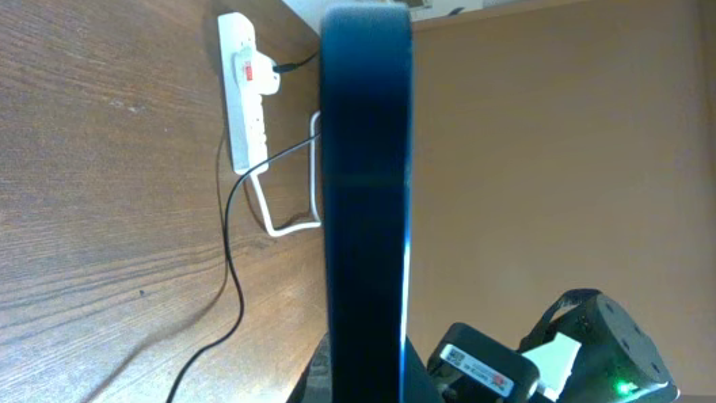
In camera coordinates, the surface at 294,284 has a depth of 73 cm.
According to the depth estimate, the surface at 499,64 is 93 cm from the camera.
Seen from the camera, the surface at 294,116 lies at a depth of 80 cm.
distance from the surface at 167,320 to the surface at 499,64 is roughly 81 cm
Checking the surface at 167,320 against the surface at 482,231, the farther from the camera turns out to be the surface at 482,231.
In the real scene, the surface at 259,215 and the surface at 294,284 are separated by 16 cm, point to point.
